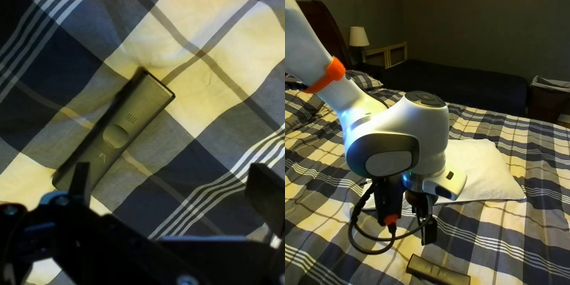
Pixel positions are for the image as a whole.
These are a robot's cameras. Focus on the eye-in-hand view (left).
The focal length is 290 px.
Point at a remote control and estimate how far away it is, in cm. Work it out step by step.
Location: (115, 134)
Opposite edges: (96, 124), (124, 149)
Apparent size = √((124 - 96)² + (149 - 124)²) = 38 px
True size ≈ 4.6 cm
Depth = focal length × true size / apparent size = 290 × 4.6 / 38 = 35.1 cm
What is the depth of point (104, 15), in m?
0.308
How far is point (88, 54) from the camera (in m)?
0.323
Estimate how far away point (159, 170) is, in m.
0.372
